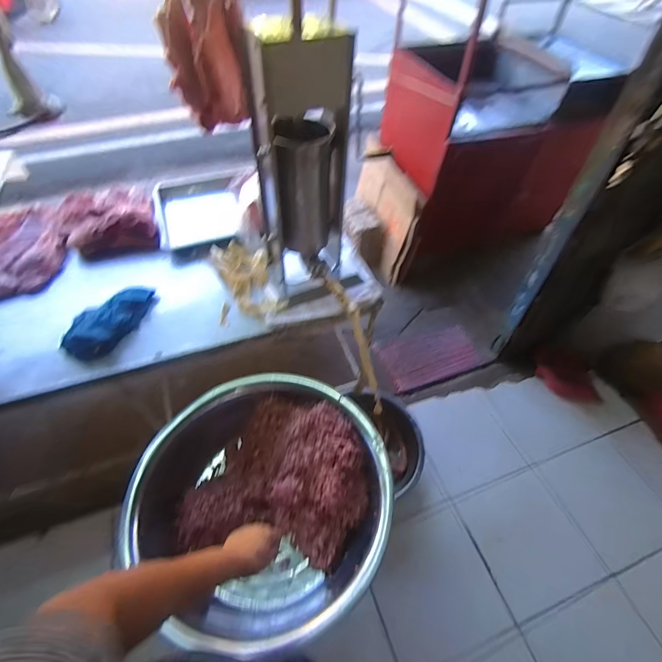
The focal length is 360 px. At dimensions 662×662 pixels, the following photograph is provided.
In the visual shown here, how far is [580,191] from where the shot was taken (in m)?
1.076

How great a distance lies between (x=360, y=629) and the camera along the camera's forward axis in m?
1.087

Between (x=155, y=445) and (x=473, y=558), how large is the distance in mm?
1106

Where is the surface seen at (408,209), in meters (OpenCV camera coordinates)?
(0.412, -0.647, 1.913)

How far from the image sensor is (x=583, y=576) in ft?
4.018

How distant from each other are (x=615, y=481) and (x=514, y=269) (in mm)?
1058

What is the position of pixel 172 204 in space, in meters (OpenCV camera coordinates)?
(-0.564, -0.449, 1.274)

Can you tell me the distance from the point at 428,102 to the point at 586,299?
1080 mm

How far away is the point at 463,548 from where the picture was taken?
1.246m

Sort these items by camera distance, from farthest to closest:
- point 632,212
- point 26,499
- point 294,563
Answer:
point 26,499, point 632,212, point 294,563

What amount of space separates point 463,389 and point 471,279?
2.257ft

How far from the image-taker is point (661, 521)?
1.338m

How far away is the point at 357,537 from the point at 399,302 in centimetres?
136.3

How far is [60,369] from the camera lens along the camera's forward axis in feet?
3.040

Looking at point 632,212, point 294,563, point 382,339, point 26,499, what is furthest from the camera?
point 382,339

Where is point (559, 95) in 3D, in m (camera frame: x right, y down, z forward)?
(1.033, -1.068, 1.622)

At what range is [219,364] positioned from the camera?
149.5 cm

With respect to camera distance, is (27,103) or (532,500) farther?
(532,500)

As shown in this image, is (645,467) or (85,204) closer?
(85,204)

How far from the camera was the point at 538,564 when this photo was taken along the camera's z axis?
123.7 centimetres

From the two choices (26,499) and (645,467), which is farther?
(645,467)

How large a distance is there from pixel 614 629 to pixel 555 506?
365mm

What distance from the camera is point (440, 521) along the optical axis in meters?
1.269
